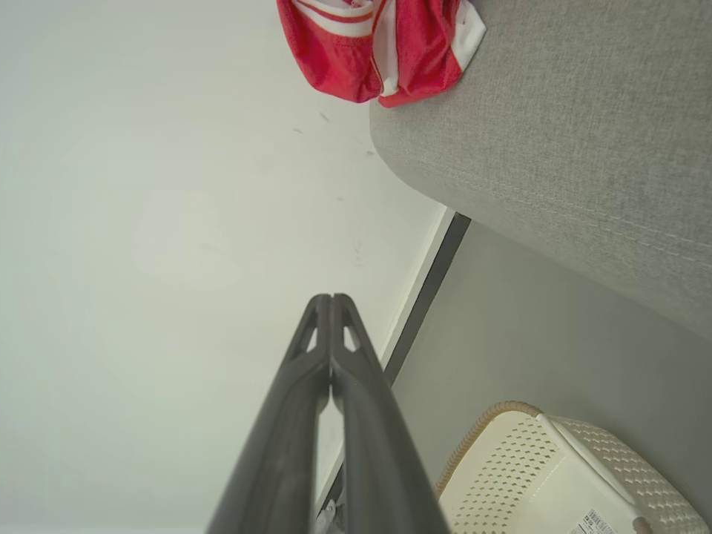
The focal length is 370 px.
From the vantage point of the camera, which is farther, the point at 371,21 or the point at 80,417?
the point at 80,417

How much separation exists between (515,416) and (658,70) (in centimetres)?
37.0

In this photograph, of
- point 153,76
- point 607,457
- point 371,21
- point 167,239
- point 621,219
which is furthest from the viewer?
point 167,239

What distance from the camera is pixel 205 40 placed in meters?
0.511

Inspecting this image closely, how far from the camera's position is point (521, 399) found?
553 millimetres

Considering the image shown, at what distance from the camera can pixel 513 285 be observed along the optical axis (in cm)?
62.0

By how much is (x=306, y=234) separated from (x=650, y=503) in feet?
1.895

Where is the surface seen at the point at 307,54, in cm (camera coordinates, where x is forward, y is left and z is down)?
(25.7, 3.3, -14.6)

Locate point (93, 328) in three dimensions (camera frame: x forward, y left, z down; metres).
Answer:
(0.646, 0.490, 0.113)

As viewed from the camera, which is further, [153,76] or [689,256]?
[153,76]

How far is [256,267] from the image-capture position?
66.9cm

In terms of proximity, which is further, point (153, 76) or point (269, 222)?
point (269, 222)

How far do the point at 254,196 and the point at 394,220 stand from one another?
25.7cm

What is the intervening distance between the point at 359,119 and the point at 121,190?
39.5 centimetres

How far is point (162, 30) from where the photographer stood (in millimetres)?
494

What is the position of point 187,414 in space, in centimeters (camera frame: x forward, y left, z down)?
(77.6, 37.8, 32.9)

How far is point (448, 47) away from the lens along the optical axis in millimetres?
247

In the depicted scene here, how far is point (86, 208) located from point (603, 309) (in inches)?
30.31

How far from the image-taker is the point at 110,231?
1.921ft

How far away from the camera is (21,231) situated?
549 millimetres

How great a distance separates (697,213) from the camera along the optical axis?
0.437 feet

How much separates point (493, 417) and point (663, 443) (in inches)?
7.01

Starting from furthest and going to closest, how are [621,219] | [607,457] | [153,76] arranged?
[153,76] > [607,457] > [621,219]
